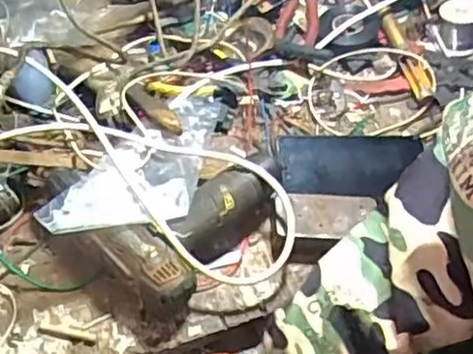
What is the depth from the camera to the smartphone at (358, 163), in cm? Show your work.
Edge pixels: (277, 150), (423, 150)
Real size parallel to the image plane ~ 15.5 cm
Size in pixels = 423 - 277 = 146 px
Focal length ~ 660 px
Distance = focal length * real size / size in pixels = 660 * 15.5 / 146 = 70.1 cm
